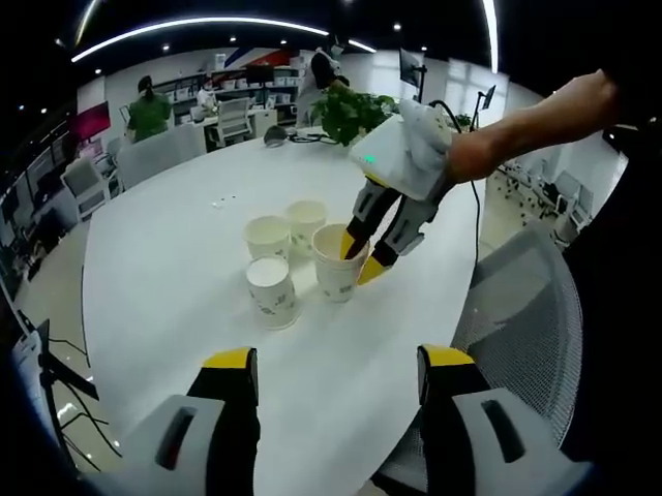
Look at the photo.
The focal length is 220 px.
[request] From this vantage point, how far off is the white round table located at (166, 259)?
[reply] about 36.4 centimetres
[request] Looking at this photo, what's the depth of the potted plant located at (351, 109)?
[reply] about 70.4 centimetres
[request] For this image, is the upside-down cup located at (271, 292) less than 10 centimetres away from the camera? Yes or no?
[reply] no
